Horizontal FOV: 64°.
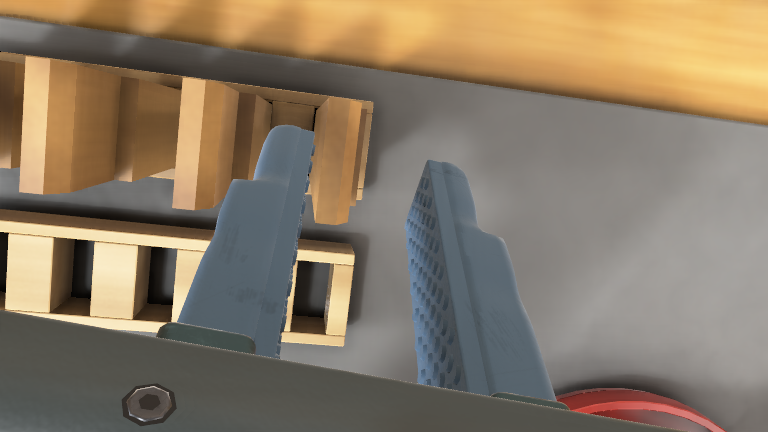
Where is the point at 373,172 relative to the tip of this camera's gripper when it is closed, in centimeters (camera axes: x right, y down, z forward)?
(-0.1, -1.6, 19.6)

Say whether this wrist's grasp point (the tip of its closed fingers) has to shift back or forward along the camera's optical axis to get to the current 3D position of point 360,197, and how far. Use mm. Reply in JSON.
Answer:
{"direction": "forward", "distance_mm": 167}

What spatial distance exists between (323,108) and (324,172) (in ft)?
0.150

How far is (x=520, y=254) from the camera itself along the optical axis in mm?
367

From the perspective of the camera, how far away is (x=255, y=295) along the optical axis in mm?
91

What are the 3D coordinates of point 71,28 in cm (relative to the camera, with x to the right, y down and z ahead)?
(-16.2, -9.7, 31.7)

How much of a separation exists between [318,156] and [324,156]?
38mm

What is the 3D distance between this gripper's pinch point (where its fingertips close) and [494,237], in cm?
4.2

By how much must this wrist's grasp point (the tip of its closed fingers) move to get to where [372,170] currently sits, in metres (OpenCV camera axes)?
(-0.001, -0.017, 0.196)

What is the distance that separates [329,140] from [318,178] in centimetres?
1.8

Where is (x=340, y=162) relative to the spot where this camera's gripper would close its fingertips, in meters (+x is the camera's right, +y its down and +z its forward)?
(-0.007, -0.006, 0.023)

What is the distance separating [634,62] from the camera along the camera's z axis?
0.372 metres

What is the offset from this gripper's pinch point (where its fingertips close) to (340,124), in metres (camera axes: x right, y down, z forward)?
(-0.007, -0.017, 0.022)

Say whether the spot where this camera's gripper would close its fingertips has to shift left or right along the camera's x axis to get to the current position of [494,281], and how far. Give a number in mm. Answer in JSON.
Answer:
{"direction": "right", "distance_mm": 26}

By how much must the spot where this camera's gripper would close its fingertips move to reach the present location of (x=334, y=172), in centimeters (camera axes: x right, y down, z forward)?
(-0.9, -0.3, 2.4)

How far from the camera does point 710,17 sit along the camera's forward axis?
374mm

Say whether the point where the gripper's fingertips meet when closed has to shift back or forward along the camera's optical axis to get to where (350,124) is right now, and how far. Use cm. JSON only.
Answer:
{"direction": "forward", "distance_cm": 2.4}

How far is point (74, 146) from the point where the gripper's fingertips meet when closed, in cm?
8.6

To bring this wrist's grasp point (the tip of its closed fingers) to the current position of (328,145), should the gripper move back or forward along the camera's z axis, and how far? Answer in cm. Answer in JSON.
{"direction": "forward", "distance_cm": 2.2}

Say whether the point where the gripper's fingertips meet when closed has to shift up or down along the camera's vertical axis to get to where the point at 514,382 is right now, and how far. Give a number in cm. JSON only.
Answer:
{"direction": "down", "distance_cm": 3.4}
